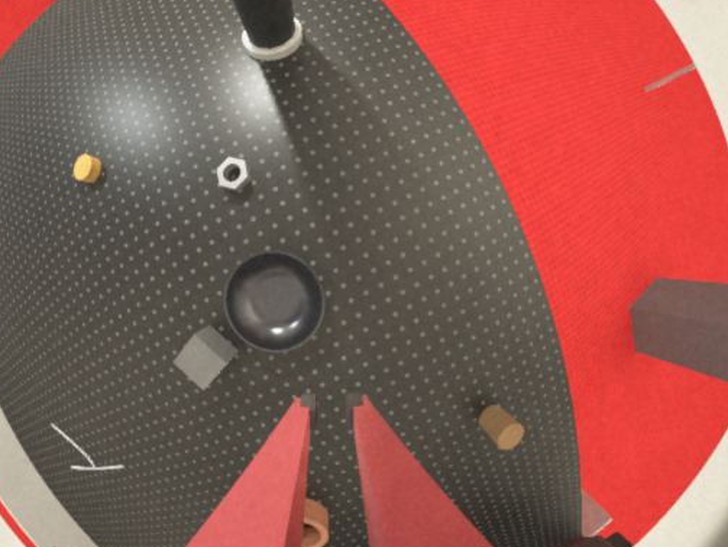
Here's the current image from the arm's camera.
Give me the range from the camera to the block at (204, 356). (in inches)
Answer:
13.2 in
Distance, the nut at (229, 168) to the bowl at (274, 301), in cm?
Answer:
18.6 cm
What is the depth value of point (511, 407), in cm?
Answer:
44.1 cm
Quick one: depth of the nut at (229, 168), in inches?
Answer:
14.5 in
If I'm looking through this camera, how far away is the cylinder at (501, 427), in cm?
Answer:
37.7 cm
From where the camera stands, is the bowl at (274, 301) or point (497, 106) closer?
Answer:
The bowl at (274, 301)
